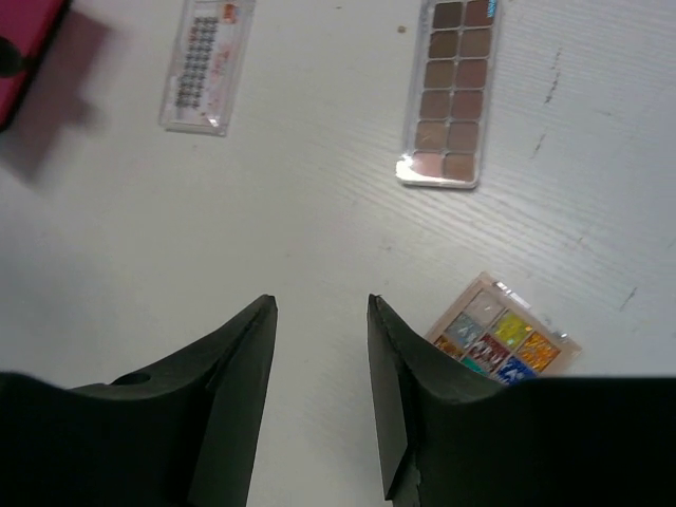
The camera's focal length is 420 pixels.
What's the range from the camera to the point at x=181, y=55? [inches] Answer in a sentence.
The distance from the camera to the point at x=181, y=55 is 14.2 inches.
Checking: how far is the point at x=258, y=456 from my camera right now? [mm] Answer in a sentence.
The z-distance from the camera to the point at x=258, y=456 is 302 millimeters.
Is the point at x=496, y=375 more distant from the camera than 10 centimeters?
Yes
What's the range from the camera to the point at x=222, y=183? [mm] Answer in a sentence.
The range from the camera to the point at x=222, y=183 is 334 millimeters.
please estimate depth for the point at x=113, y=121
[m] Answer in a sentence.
The point at x=113, y=121 sits 0.382 meters from the camera.
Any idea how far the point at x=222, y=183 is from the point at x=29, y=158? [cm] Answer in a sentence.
The distance from the point at x=222, y=183 to the point at x=29, y=158 is 24.4 centimeters.
